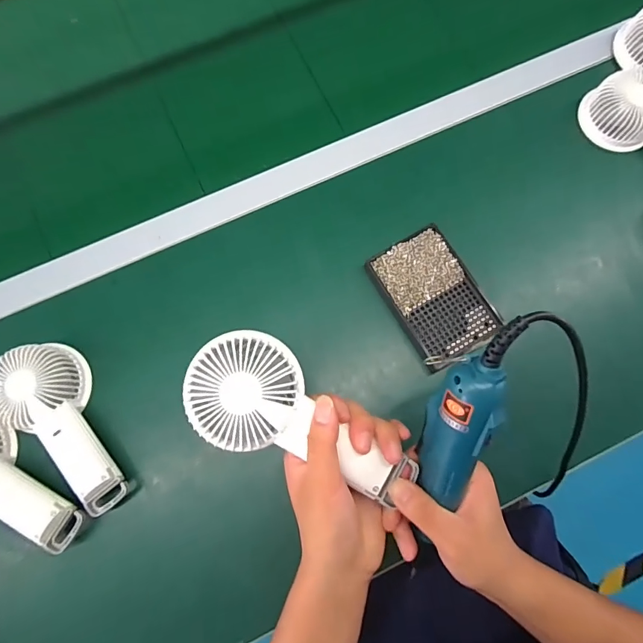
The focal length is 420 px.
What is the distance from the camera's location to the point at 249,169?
1.664ft

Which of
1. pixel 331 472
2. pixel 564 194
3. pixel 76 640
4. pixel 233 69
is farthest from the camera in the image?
pixel 233 69

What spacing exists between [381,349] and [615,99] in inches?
15.60

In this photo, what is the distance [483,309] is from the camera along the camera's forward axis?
43.5 centimetres

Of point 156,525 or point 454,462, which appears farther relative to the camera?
point 156,525

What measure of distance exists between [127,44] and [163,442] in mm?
521

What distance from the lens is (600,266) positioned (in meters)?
0.46

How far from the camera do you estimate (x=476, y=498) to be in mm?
306

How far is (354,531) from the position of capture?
11.24 inches

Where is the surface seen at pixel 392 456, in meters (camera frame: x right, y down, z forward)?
(0.050, 0.094, 0.292)

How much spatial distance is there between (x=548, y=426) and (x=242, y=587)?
13.01 inches

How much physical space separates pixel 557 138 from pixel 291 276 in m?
0.37

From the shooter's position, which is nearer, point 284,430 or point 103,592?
point 284,430

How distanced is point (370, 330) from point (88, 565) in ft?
1.18

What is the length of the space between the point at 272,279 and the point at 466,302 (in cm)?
20.7

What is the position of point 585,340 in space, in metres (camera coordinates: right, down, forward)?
(0.284, 0.021, 0.442)

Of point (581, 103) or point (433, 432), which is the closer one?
point (433, 432)

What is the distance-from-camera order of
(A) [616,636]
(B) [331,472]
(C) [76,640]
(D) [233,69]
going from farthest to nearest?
(D) [233,69] → (C) [76,640] → (A) [616,636] → (B) [331,472]

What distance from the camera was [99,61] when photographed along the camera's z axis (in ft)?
1.82

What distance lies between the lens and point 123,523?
1.350ft

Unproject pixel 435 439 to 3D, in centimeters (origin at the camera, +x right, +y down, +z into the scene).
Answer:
(8.0, 8.2, 28.8)

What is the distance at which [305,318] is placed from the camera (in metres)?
0.44

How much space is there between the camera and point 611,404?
431mm
